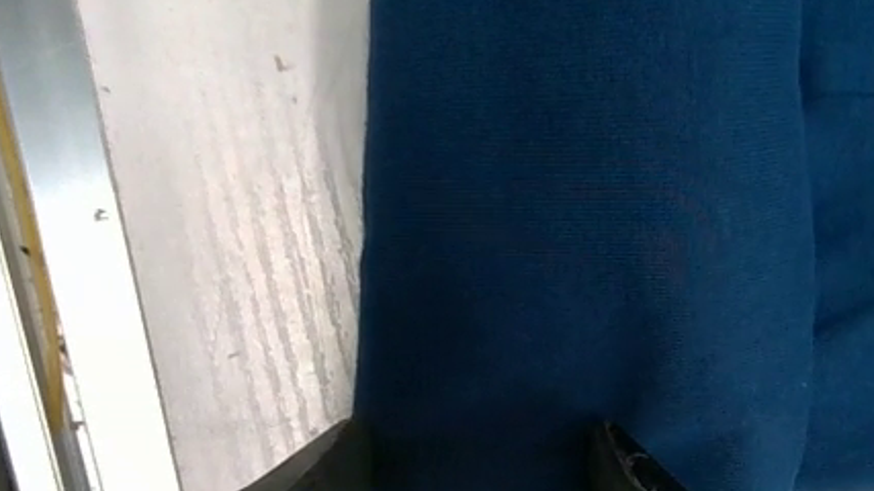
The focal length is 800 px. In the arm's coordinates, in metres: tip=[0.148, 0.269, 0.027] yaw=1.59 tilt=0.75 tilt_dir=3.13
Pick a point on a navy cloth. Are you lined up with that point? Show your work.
Navy cloth: at (598, 154)
Spot straight below the gripper: (476, 440)
Offset right in the image ≈ 0.020 m
Offset up in the image ≈ 0.052 m
Image right, in the arm's axes = (cos(yaw), sin(yaw)) = (cos(1.59), sin(1.59)) = (-0.019, 1.000)
Image up, in the arm's axes = (-sin(yaw), cos(yaw)) = (-1.000, -0.019)
Move = offset right · image right + offset up · image up = 0.020 · (-0.019, 1.000) + 0.052 · (-1.000, -0.019) = (-0.052, 0.019) m
New position = tip + move = (0.148, 0.269) + (-0.052, 0.019) = (0.096, 0.288) m
Distance to move = √((-0.052)² + 0.019²) = 0.055 m
Lined up (within 0.02 m)? 0.055 ≥ 0.02, so no
